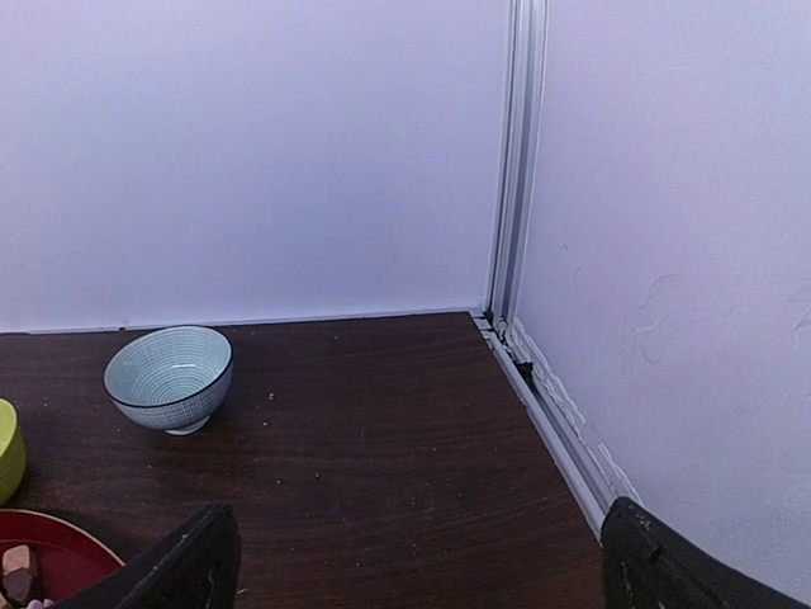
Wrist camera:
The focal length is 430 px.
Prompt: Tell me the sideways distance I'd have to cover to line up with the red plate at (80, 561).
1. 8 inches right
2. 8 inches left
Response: 2. 8 inches left

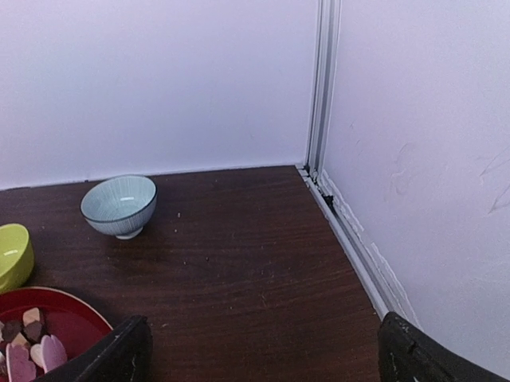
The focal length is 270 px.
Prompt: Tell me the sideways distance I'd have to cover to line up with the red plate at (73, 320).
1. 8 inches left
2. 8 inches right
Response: 1. 8 inches left

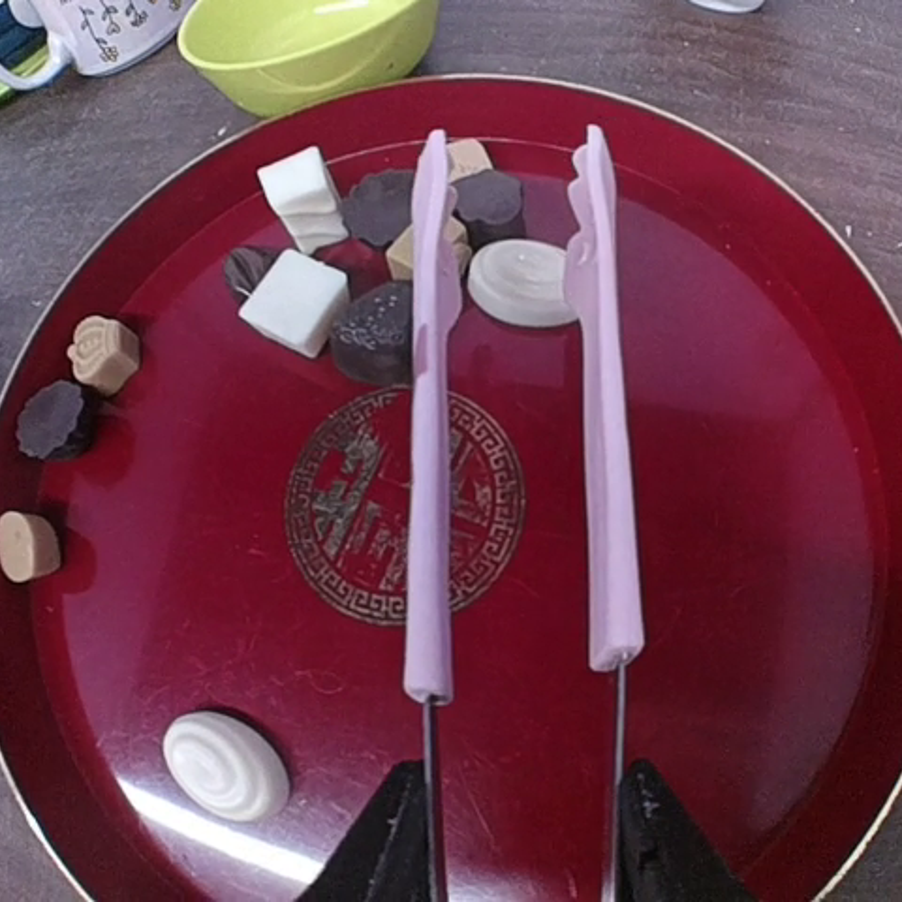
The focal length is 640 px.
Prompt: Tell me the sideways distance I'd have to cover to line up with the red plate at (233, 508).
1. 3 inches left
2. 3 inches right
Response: 1. 3 inches left

